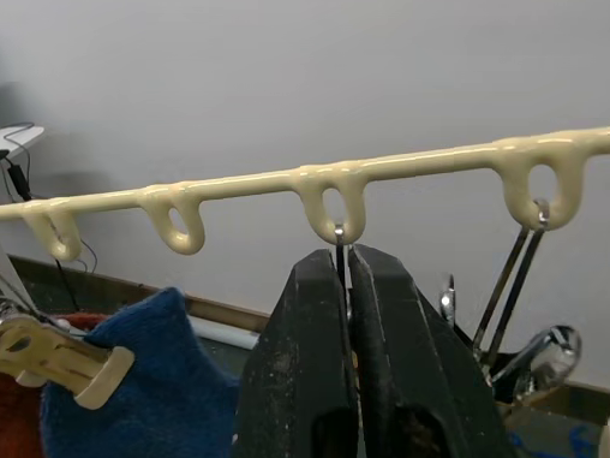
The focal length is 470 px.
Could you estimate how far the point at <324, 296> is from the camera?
7.6 cm
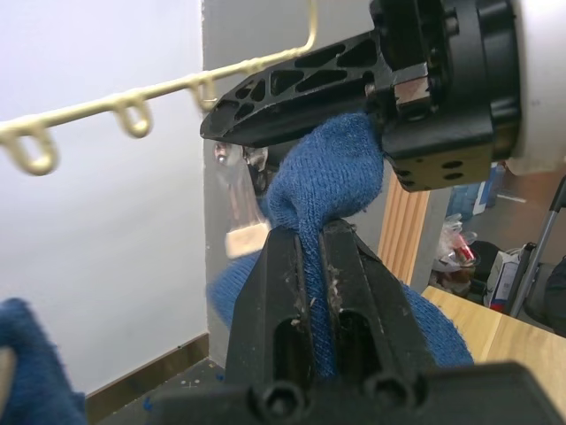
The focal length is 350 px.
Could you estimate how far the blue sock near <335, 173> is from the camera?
9.7 cm
